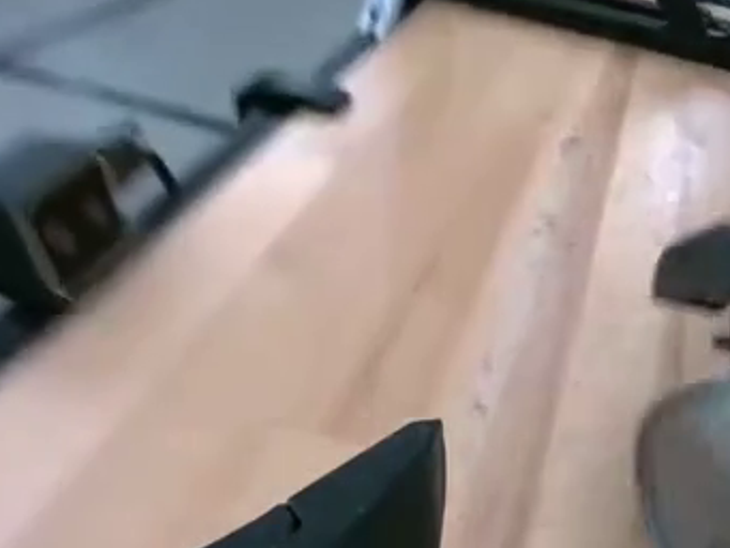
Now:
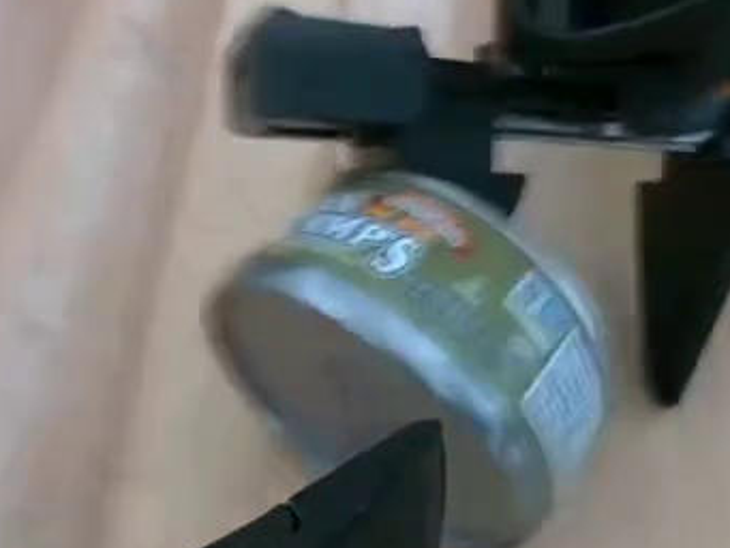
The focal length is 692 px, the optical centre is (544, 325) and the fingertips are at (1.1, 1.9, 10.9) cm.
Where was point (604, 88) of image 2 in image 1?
out of view
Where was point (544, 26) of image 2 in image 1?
out of view
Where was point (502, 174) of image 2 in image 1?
out of view
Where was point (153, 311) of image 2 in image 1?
[556, 406]
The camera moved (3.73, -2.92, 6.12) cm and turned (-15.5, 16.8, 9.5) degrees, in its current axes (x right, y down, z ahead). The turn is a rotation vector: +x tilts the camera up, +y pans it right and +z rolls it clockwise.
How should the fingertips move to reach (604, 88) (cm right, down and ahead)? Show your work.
Same point in image 1: out of view, so can't triangulate
Depth by eye ~ 16.7 cm
Right of the camera = (x - centre x) * depth / focal length = (604 - 544) * 16.7 / 692 = 1.4 cm
Down from the camera = (y - centre y) * depth / focal length = (88 - 325) * 16.7 / 692 = -5.7 cm
Offset = (right, down, depth) - fingertips = (1.4, -5.7, 16.7) - (1.1, 1.9, 10.9) = (0.3, -7.6, 5.8) cm
Would the fingertips close on that exact spot? no
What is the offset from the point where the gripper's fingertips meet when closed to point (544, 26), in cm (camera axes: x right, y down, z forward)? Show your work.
Same point in image 1: out of view, so can't triangulate
Depth by eye ~ 15.7 cm
Right of the camera = (x - centre x) * depth / focal length = (544 - 544) * 15.7 / 692 = 0.0 cm
Down from the camera = (y - centre y) * depth / focal length = (26 - 325) * 15.7 / 692 = -6.8 cm
Offset = (right, down, depth) - fingertips = (0.0, -6.8, 15.7) - (1.1, 1.9, 10.9) = (-1.1, -8.7, 4.8) cm
Would the fingertips close on that exact spot? no
